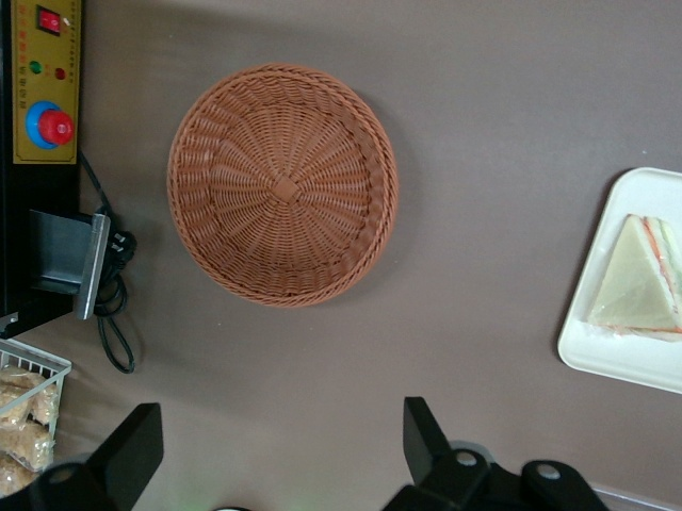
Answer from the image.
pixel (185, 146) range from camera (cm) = 51.8
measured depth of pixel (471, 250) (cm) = 54.0
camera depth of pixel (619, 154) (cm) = 48.8
